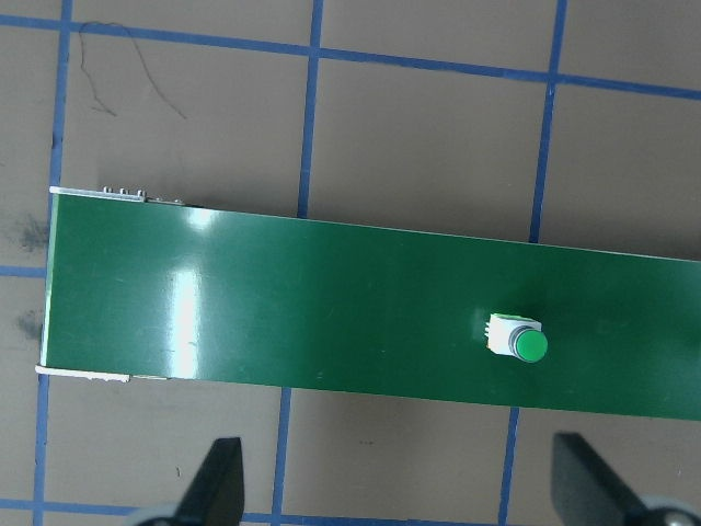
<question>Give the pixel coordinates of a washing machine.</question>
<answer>I don't see a washing machine.</answer>
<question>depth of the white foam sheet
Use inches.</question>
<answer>This photo doesn't show any white foam sheet.</answer>
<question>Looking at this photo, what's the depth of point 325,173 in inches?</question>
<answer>20.0 in</answer>
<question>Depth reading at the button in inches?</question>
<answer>15.9 in</answer>
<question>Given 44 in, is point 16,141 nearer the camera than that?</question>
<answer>yes</answer>
